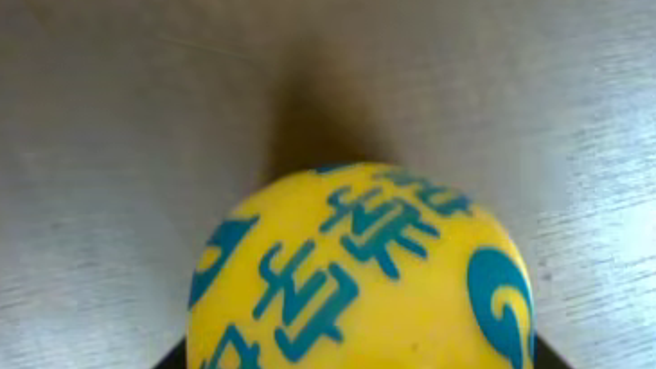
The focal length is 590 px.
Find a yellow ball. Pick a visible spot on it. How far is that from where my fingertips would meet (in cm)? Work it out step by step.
Where the fingertips would meet: at (361, 340), depth ~ 9.5 cm
Yellow ball: at (358, 353), depth ~ 5.7 cm
Forward = object depth - fingertip depth = 5.7 - 9.5 = -3.8 cm
Right of the fingertips ~ 0.0 cm
Down from the fingertips ~ -1.2 cm
Distance = sqrt(forward**2 + right**2 + down**2) = sqrt((-3.8)**2 + 0.0**2 + (-1.2)**2) = 4.0 cm
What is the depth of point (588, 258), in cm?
12.6
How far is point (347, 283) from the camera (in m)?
0.062
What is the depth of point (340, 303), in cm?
6.0
